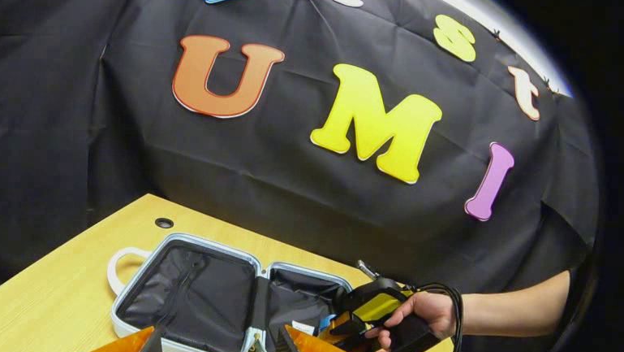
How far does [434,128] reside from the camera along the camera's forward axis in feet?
2.389

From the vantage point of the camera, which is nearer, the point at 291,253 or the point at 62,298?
the point at 62,298

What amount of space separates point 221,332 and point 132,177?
2.159ft

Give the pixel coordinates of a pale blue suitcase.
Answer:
(164, 343)

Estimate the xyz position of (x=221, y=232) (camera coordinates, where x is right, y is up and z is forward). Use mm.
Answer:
(-253, -180, 678)

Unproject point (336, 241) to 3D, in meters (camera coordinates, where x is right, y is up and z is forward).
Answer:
(0.082, -0.221, 0.785)

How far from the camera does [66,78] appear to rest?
46.5 cm

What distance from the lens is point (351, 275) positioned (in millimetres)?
760

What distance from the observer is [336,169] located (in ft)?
2.409

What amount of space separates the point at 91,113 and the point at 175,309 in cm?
71.9

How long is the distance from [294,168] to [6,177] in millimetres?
875

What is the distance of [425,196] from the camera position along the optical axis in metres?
0.765

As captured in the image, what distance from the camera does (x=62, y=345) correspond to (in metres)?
0.151

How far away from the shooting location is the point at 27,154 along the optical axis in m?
0.408

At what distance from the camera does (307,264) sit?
70.9 centimetres

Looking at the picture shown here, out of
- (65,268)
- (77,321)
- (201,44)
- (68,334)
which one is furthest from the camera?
(201,44)

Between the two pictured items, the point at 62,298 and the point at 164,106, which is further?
the point at 164,106

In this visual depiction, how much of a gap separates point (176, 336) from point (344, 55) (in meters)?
0.822
